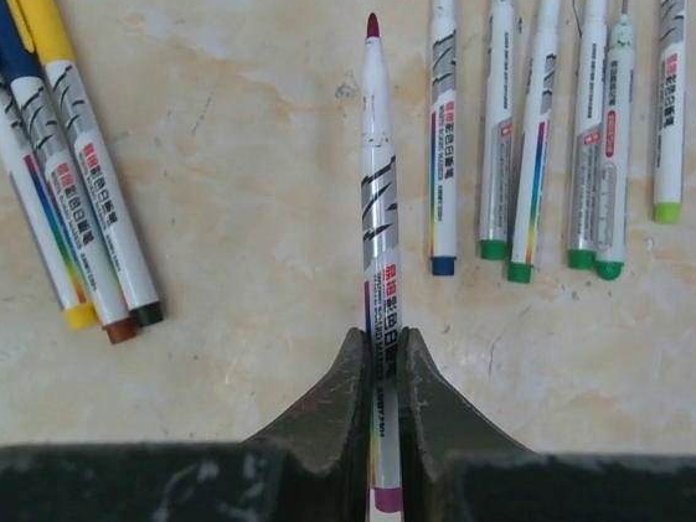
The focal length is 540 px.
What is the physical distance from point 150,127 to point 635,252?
198mm

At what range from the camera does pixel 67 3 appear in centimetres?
21.2

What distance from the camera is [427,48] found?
21.3 cm

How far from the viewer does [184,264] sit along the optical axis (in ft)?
0.68

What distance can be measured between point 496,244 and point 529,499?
17.6cm

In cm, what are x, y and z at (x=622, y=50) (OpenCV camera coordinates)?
(11.0, -8.5, 20.4)

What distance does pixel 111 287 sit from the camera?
0.20 metres

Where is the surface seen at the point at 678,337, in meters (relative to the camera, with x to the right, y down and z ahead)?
(0.137, 0.032, 0.209)

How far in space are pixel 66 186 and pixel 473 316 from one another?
15.6 centimetres

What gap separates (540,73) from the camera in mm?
203

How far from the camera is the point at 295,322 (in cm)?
20.8

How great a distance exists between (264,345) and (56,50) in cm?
12.9

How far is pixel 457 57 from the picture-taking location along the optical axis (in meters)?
0.21

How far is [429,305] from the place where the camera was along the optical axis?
0.683ft

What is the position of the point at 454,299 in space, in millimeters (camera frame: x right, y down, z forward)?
(42, 15, 208)

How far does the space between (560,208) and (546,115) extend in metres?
0.04

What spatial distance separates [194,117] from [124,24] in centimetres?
4.3

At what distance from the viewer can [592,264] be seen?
202 millimetres
